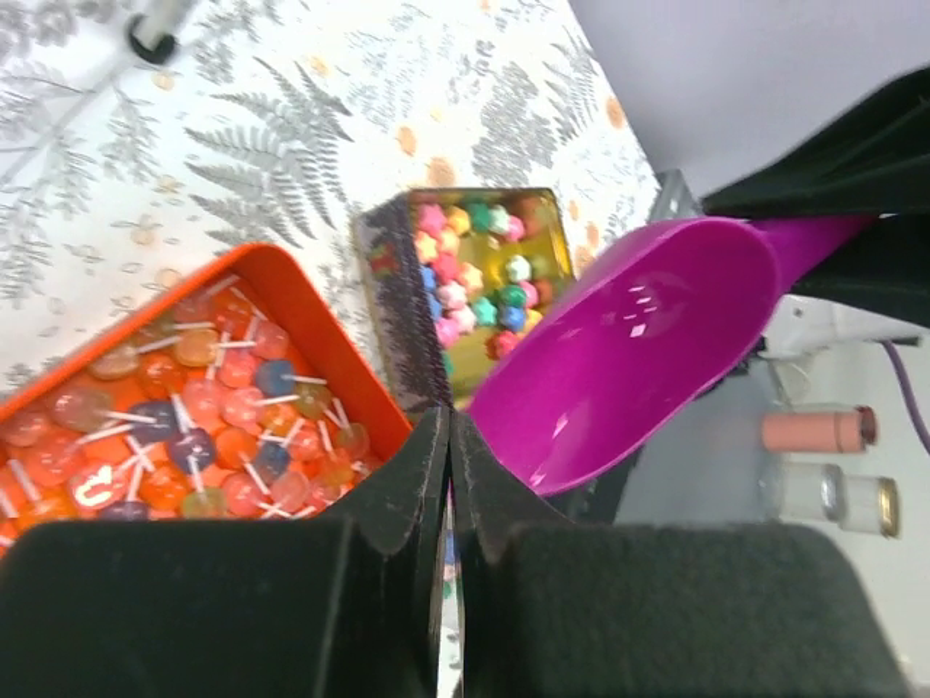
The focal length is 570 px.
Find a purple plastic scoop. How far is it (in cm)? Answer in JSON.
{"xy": [676, 301], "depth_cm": 19.8}
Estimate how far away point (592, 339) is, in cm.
19.4
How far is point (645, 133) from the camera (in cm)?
74.2
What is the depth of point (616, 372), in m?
0.20
